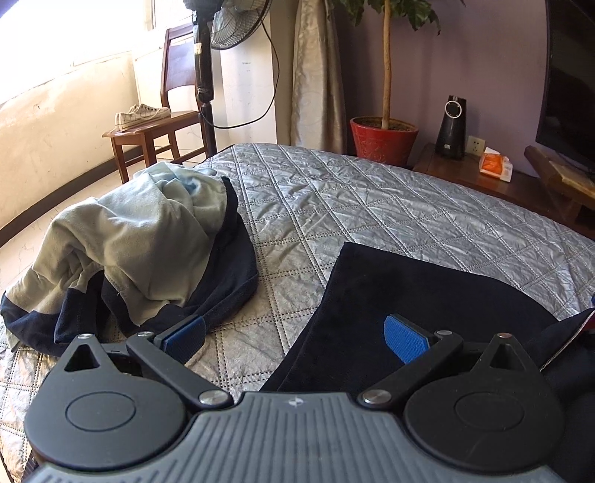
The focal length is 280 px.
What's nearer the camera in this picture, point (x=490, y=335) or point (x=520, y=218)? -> point (x=490, y=335)
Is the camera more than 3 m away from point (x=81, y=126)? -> no
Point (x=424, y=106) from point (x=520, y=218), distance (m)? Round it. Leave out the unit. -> 0.86
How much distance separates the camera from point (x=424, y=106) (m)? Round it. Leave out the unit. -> 0.93
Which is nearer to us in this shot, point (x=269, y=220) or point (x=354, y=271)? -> point (x=354, y=271)
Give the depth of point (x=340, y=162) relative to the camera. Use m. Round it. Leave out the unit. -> 0.43
